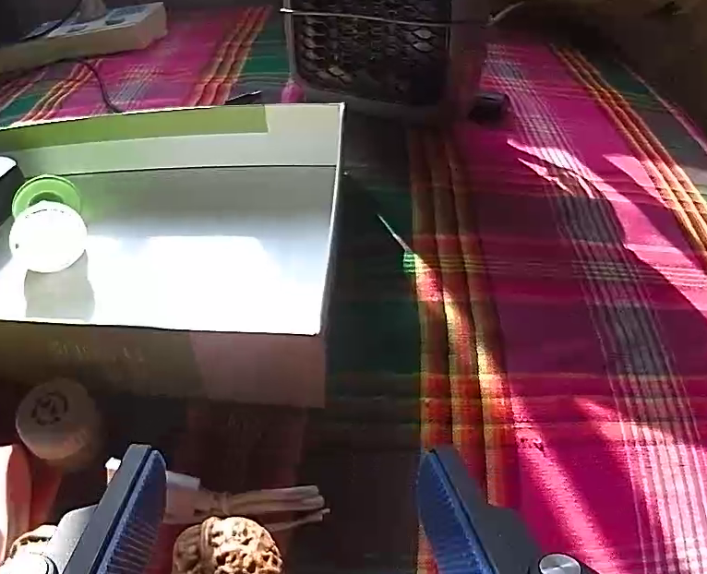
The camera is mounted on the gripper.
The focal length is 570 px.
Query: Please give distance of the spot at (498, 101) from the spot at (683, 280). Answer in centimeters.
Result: 15.9 cm
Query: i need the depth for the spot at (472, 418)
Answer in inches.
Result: 7.0 in
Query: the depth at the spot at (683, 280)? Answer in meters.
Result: 0.227 m
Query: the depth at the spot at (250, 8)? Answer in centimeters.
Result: 53.4 cm
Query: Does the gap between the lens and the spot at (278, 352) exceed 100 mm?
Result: yep
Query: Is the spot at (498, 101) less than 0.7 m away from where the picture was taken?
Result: yep
